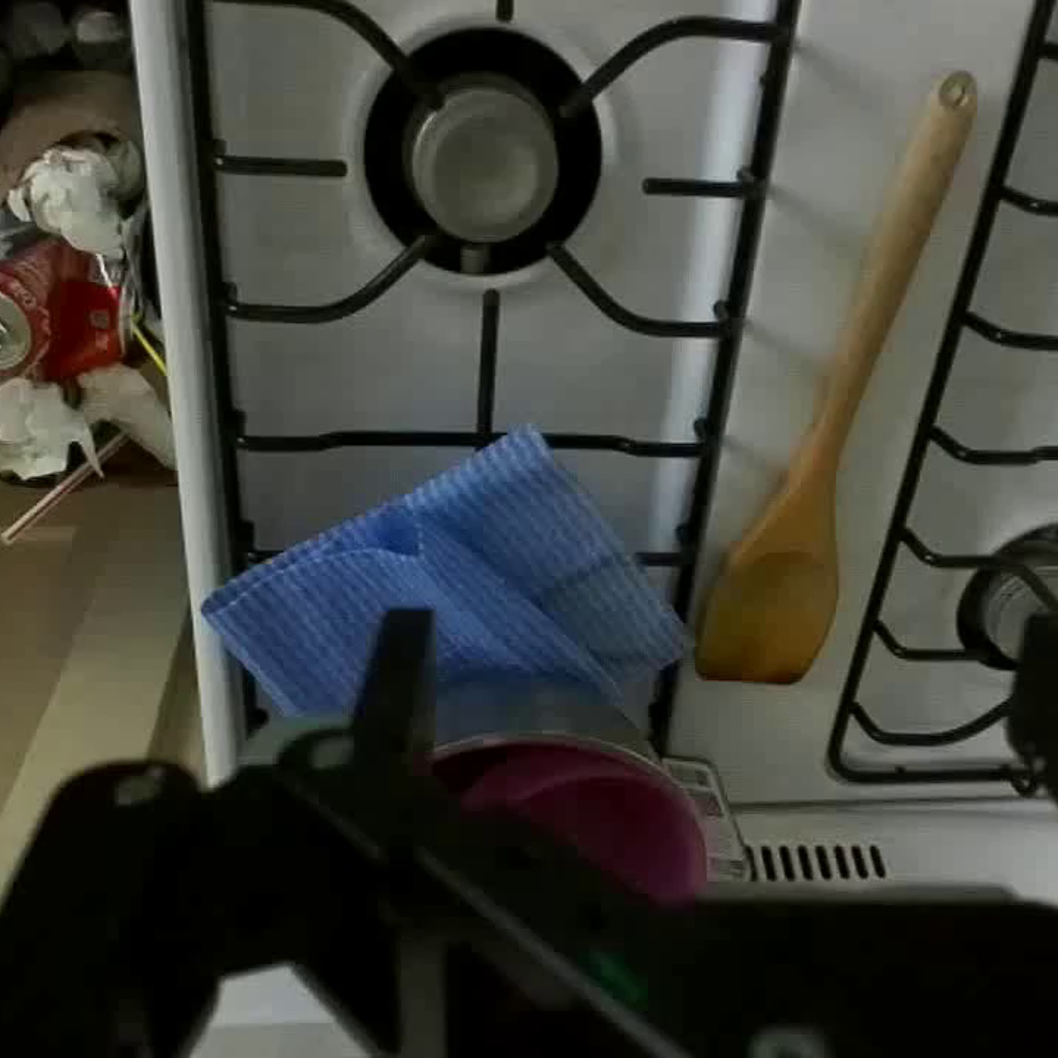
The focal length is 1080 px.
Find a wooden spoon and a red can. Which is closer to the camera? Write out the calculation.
Wooden spoon: pixel (778, 582), depth ≈ 54.5 cm
Red can: pixel (46, 303), depth ≈ 66.6 cm
Depths: 54.5 < 66.6
Closer to the camera: wooden spoon
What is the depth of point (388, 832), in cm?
9.8
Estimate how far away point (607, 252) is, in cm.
48.4
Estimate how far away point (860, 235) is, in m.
0.469
